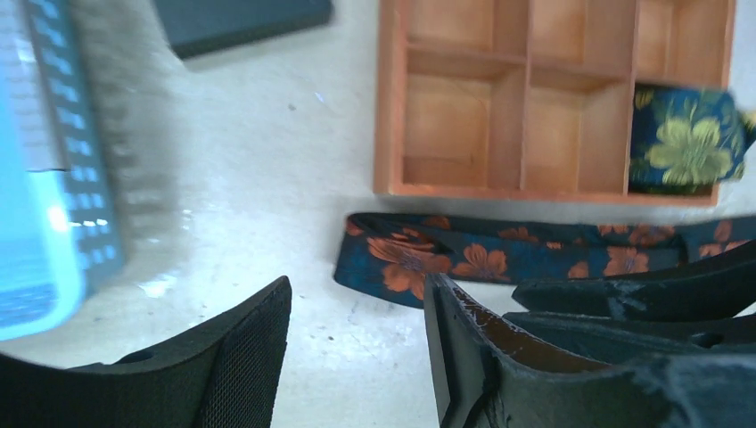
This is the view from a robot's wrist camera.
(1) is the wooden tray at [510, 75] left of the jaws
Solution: no
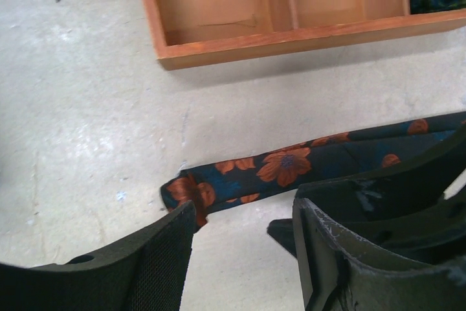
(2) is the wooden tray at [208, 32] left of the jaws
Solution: yes
